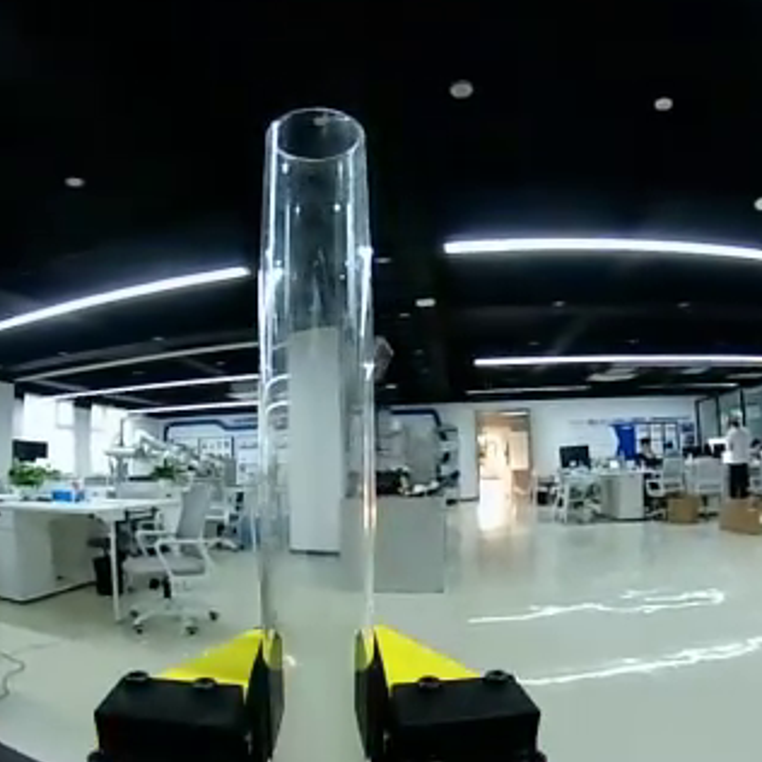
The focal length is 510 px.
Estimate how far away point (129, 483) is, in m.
4.303
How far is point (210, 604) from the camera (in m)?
3.427
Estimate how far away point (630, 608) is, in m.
2.821
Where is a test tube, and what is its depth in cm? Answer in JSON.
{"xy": [312, 285], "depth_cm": 10.4}
